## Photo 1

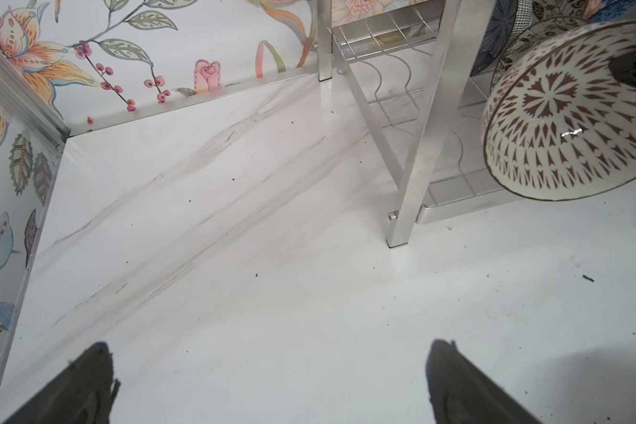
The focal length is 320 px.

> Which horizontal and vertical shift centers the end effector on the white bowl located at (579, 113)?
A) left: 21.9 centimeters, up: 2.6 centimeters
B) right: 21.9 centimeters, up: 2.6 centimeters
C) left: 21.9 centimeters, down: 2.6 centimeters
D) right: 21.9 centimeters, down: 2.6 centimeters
B
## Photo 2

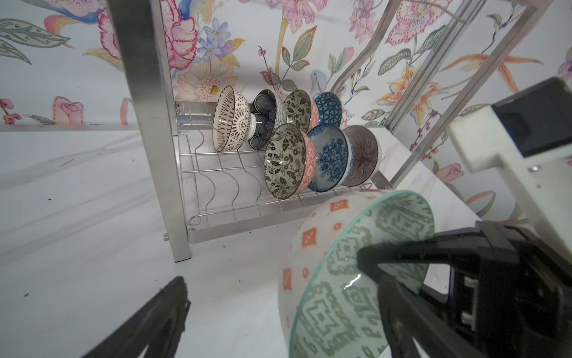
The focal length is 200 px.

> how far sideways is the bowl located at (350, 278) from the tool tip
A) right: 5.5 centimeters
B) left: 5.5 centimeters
A
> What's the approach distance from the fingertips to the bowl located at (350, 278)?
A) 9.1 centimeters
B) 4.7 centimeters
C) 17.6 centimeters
B
